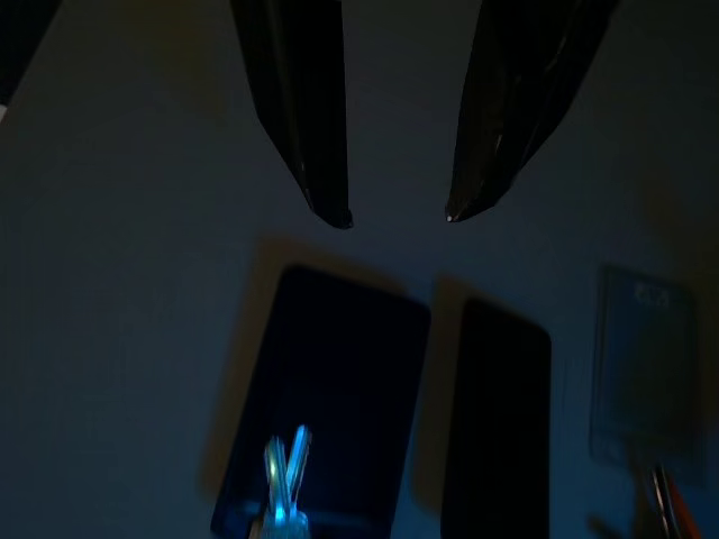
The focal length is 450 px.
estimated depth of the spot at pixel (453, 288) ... 23.5 centimetres.
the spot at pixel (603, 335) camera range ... 25.4 centimetres.
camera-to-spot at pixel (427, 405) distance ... 21.2 centimetres.
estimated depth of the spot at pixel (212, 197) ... 22.1 centimetres.
